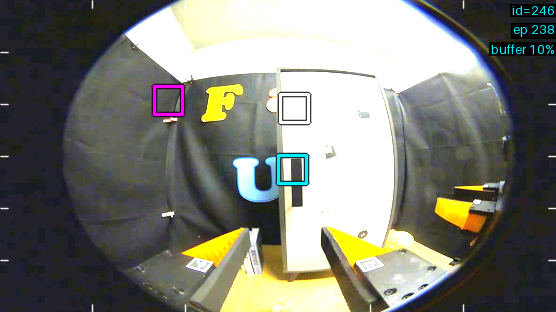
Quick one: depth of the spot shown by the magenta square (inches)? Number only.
32.1
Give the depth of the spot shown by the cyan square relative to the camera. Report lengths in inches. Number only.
16.3
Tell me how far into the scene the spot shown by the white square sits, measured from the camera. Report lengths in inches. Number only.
17.0
